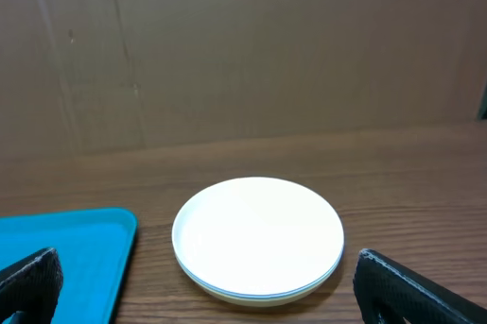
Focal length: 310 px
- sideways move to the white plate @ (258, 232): Right: 60 mm.
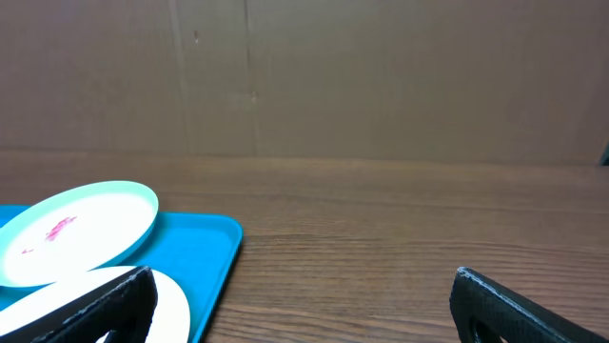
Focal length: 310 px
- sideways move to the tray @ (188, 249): Left: 141 mm.
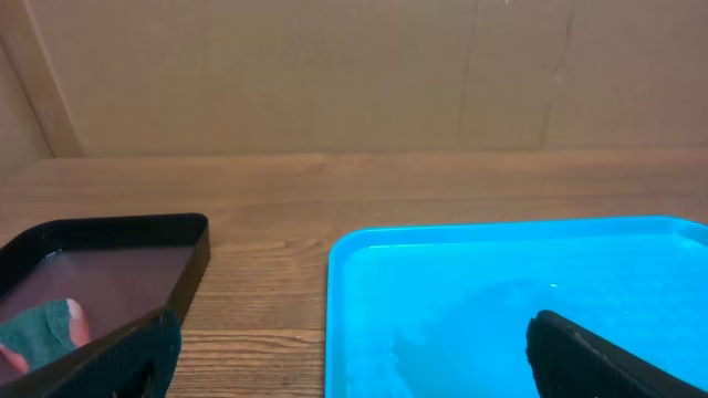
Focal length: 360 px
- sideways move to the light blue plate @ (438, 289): Right: 77 mm.
